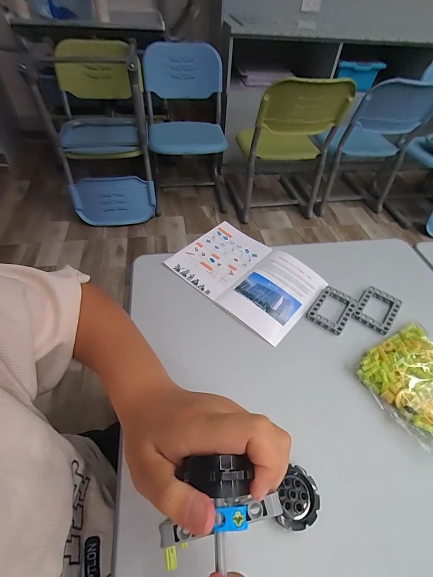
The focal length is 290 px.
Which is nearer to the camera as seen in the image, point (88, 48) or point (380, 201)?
point (88, 48)

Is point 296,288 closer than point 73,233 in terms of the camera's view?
Yes

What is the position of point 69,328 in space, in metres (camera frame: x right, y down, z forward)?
(-0.145, 0.040, 0.281)

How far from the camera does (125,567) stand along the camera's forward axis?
0.790 feet

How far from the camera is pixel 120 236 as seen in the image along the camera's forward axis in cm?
135.8

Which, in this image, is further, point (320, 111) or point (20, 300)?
point (320, 111)

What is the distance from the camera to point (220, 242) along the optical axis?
1.626 feet

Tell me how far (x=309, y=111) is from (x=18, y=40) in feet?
4.346

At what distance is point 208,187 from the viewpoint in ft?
5.514

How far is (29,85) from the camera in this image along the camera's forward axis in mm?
1033

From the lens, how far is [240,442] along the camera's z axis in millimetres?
152

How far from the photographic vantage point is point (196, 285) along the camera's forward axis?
1.429 feet

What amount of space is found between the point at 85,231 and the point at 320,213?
47.88 inches

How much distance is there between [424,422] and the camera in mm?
300

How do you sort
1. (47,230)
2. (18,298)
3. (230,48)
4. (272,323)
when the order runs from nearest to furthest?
(18,298)
(272,323)
(230,48)
(47,230)

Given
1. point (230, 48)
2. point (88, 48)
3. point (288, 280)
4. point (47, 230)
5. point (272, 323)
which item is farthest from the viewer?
point (47, 230)

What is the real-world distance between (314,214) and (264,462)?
1.525m

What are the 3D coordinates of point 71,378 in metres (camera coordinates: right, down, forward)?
(-0.491, 0.304, 0.966)

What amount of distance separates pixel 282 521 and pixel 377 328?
260 mm

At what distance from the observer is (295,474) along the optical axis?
26.9 cm

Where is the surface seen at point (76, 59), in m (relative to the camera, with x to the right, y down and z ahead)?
(-0.530, -0.868, 1.081)

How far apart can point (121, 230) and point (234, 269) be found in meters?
1.061

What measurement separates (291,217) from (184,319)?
130.5cm
